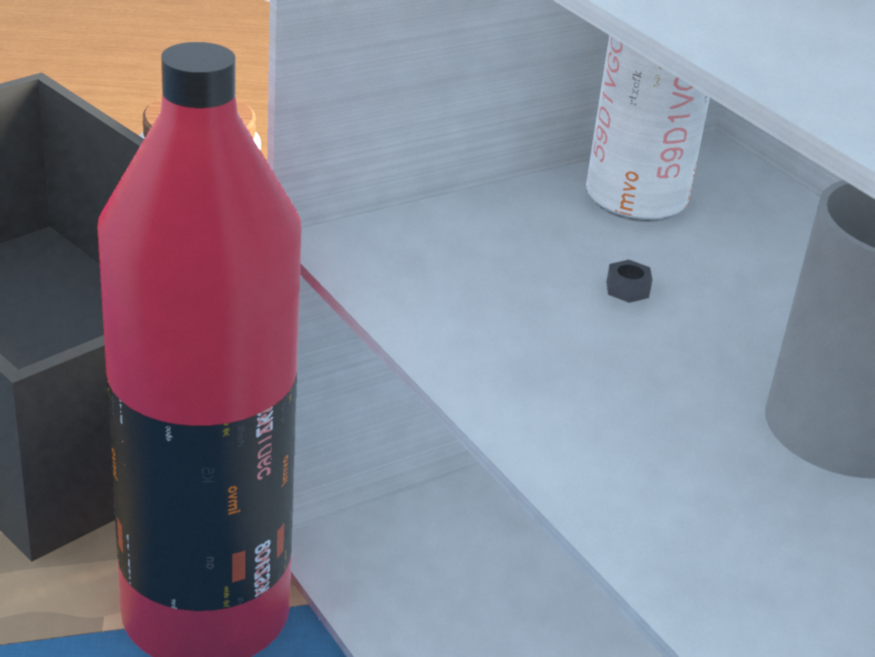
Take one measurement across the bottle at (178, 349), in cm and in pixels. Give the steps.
Real span ≈ 8.5 cm
Opposite edges: (105, 349), (297, 349)
Apparent span = 297 - 105 = 192 px
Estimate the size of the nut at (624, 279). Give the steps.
Real span ≈ 2.0 cm
Opposite edges: (607, 277), (651, 284)
Apparent span = √((651 - 607)² + (284 - 277)²) = 45 px
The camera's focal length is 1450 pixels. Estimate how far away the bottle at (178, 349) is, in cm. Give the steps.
Distance from the camera = focal length × real span / apparent span = 1450 × 8.5 / 192 = 64.2 cm
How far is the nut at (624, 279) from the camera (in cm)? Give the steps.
Distance from the camera = focal length × real span / apparent span = 1450 × 2.0 / 45 = 64.4 cm
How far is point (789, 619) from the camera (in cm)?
50.6
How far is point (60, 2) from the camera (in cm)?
357.3
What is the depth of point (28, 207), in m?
1.039
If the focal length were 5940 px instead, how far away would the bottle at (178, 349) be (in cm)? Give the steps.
Distance from the camera = focal length × real span / apparent span = 5940 × 8.5 / 192 = 263.0 cm
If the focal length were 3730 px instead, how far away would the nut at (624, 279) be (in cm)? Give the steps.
Distance from the camera = focal length × real span / apparent span = 3730 × 2.0 / 45 = 165.8 cm
